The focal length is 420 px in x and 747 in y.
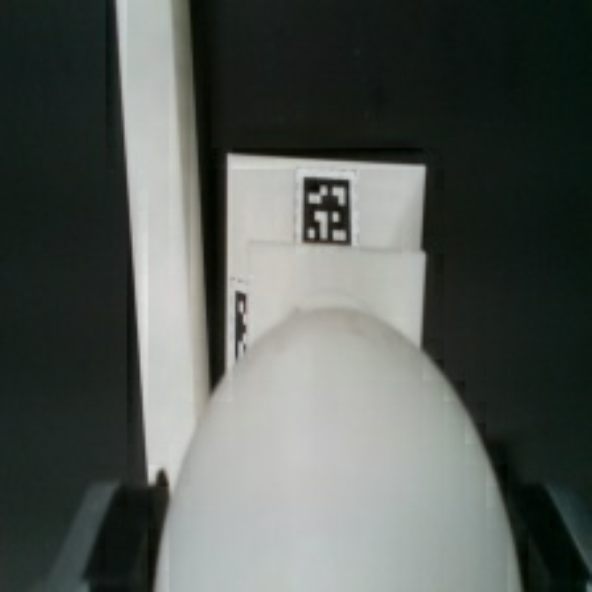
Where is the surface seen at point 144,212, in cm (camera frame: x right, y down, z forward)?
(-6.0, -1.7, 16.0)

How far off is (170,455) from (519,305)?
6.35 inches

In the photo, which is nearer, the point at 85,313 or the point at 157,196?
the point at 157,196

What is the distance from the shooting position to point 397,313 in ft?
0.429

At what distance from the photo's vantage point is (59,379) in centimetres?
19.7

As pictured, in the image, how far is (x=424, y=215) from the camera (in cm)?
19.2

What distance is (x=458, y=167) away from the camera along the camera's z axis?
0.625ft

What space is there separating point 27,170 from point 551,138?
9.31 inches

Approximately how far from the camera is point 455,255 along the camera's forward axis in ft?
0.636

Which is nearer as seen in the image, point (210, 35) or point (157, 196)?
point (157, 196)

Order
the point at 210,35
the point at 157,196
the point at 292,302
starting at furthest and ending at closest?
the point at 210,35, the point at 157,196, the point at 292,302

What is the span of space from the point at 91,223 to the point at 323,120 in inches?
4.28

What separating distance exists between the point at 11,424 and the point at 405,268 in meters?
0.188

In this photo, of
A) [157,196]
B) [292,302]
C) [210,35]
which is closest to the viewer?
[292,302]

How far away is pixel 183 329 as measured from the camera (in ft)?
0.540

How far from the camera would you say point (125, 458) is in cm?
20.1

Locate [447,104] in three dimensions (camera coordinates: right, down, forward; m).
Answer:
(0.066, -0.047, 0.188)

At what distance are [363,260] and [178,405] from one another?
0.084 m

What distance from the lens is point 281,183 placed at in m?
0.179

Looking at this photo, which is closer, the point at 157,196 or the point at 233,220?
the point at 157,196

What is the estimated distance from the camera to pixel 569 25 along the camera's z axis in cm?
18.5

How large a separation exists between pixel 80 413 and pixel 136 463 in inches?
1.14

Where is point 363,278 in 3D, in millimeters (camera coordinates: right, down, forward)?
(20, -2, 130)
